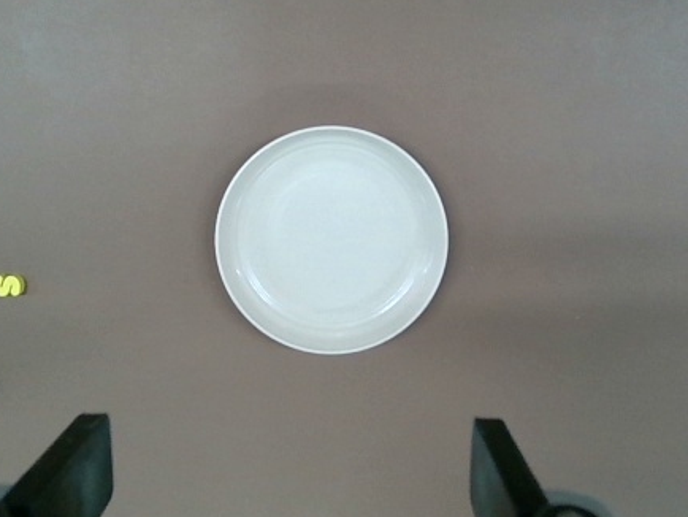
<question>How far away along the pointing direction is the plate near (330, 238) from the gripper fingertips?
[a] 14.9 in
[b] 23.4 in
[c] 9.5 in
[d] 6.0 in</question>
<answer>a</answer>
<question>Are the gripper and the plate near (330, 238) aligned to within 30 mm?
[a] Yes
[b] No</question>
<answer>a</answer>
